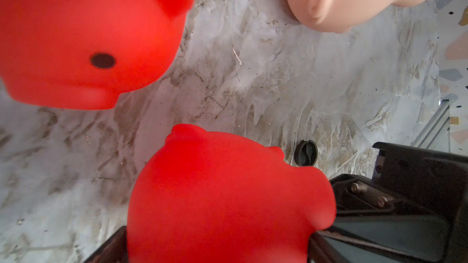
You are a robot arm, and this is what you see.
Is the loose round plug within 50 mm of the gripper's line of approach? no
Teleop check — nudging the hand 90 mm forward, would it still be short of the loose round plug? yes
